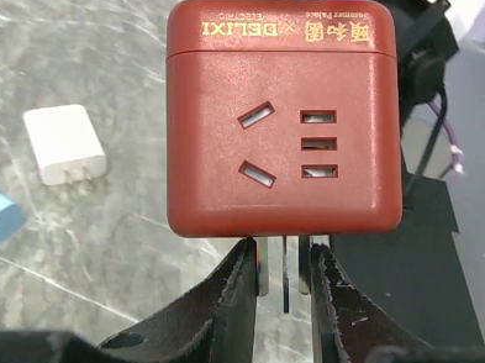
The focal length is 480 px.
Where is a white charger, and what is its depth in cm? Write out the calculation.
Location: (69, 156)
Edge pixels: (34, 152), (95, 134)
Size in pixels = sqrt((95 - 34)^2 + (152 - 134)^2) = 64 px
Real size ≈ 4.5 cm
Depth = focal length * real size / size in pixels = 480 * 4.5 / 64 = 33.8 cm
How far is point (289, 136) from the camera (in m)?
0.108
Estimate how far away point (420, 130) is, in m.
0.538
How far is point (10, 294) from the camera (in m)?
0.297
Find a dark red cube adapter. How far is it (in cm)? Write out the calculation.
Location: (284, 126)
Edge pixels: (168, 118), (397, 114)
Size in pixels = sqrt((397 - 168)^2 + (118 - 114)^2) = 229 px
Real size ≈ 5.3 cm
Depth = focal length * real size / size in pixels = 480 * 5.3 / 229 = 11.1 cm
